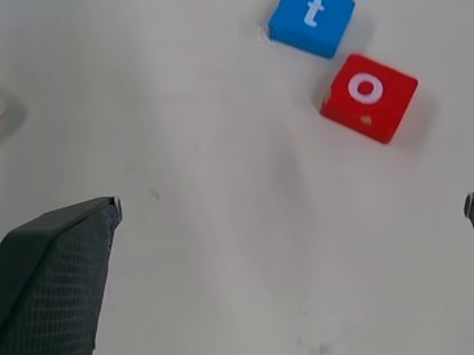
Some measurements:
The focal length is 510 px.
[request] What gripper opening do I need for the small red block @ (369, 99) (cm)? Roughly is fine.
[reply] 3
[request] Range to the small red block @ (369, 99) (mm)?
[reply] 203
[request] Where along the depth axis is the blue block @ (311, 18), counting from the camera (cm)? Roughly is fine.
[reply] 22
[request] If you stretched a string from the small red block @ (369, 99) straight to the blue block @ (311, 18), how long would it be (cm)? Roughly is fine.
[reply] 5
